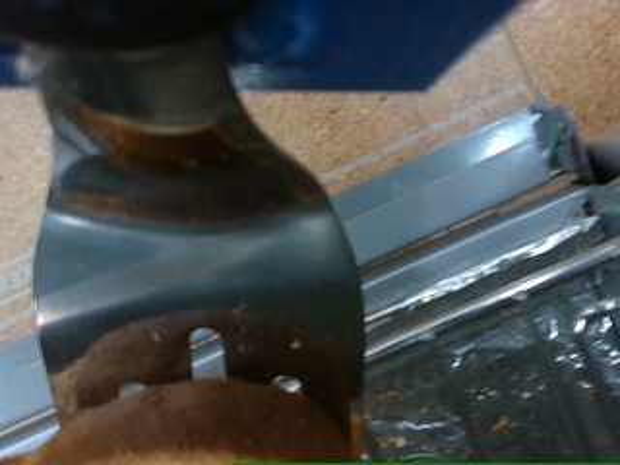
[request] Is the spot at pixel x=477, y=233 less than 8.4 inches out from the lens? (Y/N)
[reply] Y
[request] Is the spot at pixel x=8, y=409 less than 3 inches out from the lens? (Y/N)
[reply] N
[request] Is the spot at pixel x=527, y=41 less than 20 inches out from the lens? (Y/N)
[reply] Y
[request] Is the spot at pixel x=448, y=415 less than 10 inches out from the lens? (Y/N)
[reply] Y
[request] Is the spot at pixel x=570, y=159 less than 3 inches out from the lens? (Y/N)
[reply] N
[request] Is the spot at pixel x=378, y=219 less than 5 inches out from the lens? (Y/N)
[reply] N
